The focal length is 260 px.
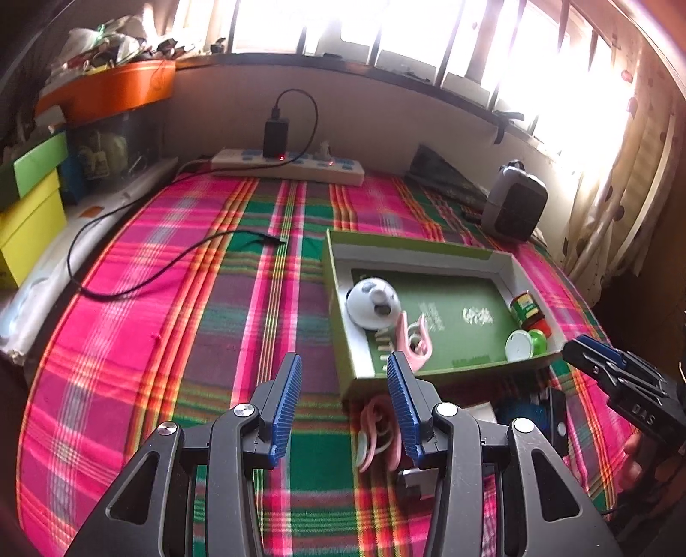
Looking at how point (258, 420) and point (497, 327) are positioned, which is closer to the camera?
point (258, 420)

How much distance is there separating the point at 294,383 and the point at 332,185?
0.371 m

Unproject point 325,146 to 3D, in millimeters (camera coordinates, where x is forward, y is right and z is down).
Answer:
(416, -30, -256)

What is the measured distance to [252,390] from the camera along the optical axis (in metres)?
0.157

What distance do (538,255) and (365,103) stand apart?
0.460m

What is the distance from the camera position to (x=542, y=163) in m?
0.486

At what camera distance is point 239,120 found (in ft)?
1.336

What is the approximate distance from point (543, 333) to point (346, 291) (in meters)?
0.212

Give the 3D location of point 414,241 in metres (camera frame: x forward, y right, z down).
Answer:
(0.262, 0.074, -0.051)

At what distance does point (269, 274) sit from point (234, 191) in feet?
0.616

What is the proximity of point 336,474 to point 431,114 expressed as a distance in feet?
1.918

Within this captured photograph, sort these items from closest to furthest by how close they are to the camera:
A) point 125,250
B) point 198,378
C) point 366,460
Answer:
1. point 366,460
2. point 198,378
3. point 125,250

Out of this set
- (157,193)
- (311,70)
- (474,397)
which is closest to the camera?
(474,397)

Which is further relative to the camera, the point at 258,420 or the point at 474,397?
the point at 474,397

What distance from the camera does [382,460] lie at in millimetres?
140

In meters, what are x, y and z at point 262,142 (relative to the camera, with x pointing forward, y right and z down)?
(0.445, -0.158, -0.295)

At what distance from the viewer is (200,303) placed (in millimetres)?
194

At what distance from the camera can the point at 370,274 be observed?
258 millimetres

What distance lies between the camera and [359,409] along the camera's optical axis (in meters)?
0.162

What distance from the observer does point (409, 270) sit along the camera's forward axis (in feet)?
0.906

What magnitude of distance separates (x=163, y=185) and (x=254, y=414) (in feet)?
1.457

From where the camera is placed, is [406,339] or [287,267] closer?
[406,339]

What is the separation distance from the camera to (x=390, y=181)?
1.595 feet
